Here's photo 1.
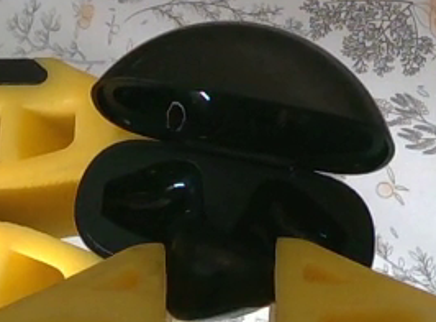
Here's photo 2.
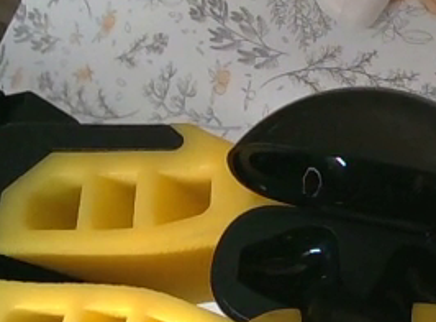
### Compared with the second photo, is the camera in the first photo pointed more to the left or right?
Right.

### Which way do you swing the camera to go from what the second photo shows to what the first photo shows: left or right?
Right.

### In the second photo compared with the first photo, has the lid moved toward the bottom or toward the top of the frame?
Toward the bottom.

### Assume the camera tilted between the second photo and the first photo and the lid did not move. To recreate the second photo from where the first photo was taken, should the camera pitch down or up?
Up.

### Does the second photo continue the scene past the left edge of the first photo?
Yes.

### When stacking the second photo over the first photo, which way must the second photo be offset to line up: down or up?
Up.

